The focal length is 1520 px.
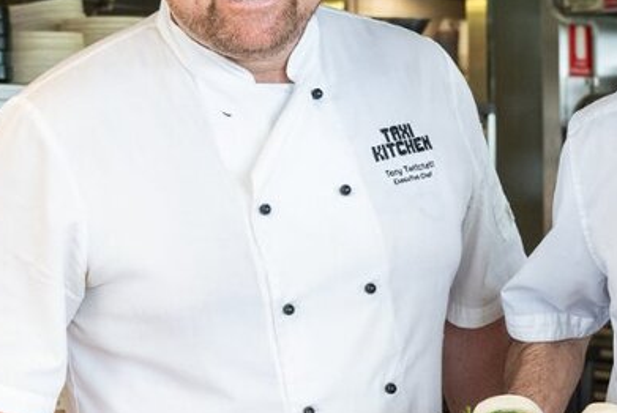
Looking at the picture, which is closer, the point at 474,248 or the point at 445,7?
the point at 474,248

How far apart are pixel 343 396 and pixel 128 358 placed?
0.94ft

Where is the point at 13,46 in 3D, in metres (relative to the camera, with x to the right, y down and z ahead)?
(-0.94, -0.51, 4.91)

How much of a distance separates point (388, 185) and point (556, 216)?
24 centimetres

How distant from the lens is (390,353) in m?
2.08

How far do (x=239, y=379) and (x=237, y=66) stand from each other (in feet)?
1.38

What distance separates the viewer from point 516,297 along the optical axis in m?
2.10

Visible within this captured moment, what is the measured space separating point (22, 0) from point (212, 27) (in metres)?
4.01

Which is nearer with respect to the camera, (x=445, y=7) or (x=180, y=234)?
(x=180, y=234)

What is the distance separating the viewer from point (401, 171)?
2.14 meters

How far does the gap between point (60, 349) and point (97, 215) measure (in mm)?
176

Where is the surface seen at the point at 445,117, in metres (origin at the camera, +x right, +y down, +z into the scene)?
(0.20, -0.13, 2.23)

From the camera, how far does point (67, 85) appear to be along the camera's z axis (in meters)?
2.02

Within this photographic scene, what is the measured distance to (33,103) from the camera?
2001mm

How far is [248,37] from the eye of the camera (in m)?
1.98

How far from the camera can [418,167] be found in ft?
7.09

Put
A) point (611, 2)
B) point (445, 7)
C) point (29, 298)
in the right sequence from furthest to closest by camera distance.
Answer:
point (445, 7) → point (611, 2) → point (29, 298)

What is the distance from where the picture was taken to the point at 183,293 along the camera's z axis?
1.97 m

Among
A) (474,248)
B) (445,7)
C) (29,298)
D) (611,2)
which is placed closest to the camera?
(29,298)

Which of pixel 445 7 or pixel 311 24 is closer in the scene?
pixel 311 24

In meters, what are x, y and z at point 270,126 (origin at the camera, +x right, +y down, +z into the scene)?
(-0.05, -0.11, 2.07)

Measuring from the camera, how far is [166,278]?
6.46ft

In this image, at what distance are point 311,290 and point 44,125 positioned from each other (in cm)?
41
